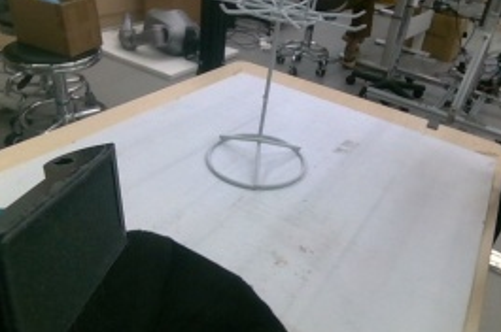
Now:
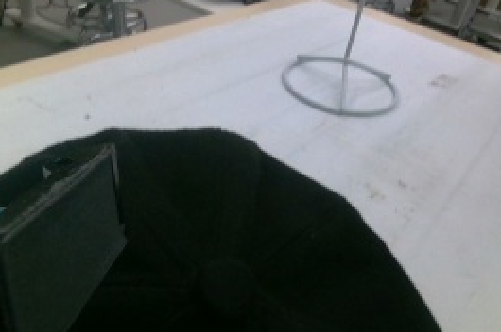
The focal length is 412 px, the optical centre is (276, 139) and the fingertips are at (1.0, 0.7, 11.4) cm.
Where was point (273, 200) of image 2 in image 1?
[178, 290]
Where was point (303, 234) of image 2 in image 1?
[201, 313]
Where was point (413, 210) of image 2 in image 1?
[309, 271]
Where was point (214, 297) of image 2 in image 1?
out of view
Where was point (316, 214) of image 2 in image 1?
[212, 295]
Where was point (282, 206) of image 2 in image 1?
[185, 294]
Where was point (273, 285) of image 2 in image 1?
out of view
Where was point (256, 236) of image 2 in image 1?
[162, 323]
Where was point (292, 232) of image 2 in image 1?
[191, 315]
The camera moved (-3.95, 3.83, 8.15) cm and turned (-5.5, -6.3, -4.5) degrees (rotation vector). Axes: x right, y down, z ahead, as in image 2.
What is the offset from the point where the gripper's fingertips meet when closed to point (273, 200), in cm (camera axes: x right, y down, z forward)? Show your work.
In image 1: (178, 290)
Lens distortion: small
Without the rotation = (178, 290) rotated by (5.5, 6.3, 4.5) degrees = (218, 238)
Parallax in x = 218 - 273 = -55 px
Pixels from centre = 218 - 276 = -58 px
Depth = (focal length × move right - pixels from centre × move ahead) / parallax = (412 × (-3.95) - (-58) × 8.15) / (-55) = (-1627.4 - (-472.7)) / (-55) = -1154.7 / (-55) = 21.0 cm
Right of the camera = (x - centre x) × depth / focal length = (273 - 276) × 21.0 / 412 = -0.2 cm
Down from the camera = (y - centre y) × depth / focal length = (200 - 139) × 21.0 / 412 = 3.1 cm
Offset = (right, down, depth) - fingertips = (-0.2, 3.1, 21.0) - (1.0, 0.7, 11.4) = (-1.2, 2.4, 9.6) cm
Would the fingertips close on that exact spot? no
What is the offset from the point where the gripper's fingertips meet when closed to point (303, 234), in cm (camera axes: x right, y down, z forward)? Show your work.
In image 1: (201, 313)
Lens distortion: small
Without the rotation = (201, 313) rotated by (5.5, 6.3, 4.5) degrees = (238, 262)
Parallax in x = 238 - 303 = -65 px
Pixels from centre = 238 - 276 = -38 px
Depth = (focal length × move right - pixels from centre × move ahead) / parallax = (412 × (-3.95) - (-38) × 8.15) / (-65) = (-1627.4 - (-309.7)) / (-65) = -1317.7 / (-65) = 20.3 cm
Right of the camera = (x - centre x) × depth / focal length = (303 - 276) × 20.3 / 412 = 1.3 cm
Down from the camera = (y - centre y) × depth / focal length = (234 - 139) × 20.3 / 412 = 4.7 cm
Offset = (right, down, depth) - fingertips = (1.3, 4.7, 20.3) - (1.0, 0.7, 11.4) = (0.3, 4.0, 8.9) cm
Would the fingertips close on that exact spot? no
